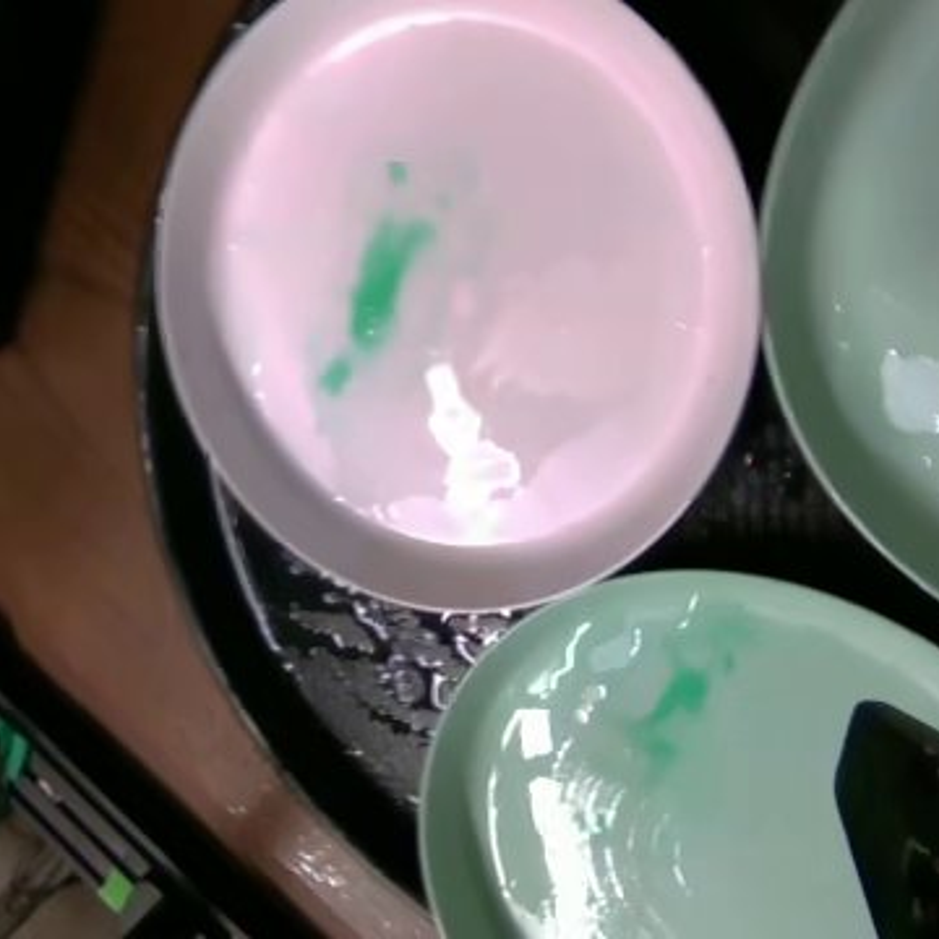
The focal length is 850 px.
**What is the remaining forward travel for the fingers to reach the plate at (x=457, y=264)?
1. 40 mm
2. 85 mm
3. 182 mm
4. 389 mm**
3. 182 mm

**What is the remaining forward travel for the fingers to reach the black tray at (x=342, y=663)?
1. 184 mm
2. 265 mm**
1. 184 mm

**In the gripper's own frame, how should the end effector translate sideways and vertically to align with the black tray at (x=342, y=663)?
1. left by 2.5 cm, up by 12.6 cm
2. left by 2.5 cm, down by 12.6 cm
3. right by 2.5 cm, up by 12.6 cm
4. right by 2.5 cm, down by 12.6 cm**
2. left by 2.5 cm, down by 12.6 cm

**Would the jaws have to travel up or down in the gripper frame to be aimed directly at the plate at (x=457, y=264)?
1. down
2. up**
2. up

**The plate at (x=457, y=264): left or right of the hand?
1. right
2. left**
1. right

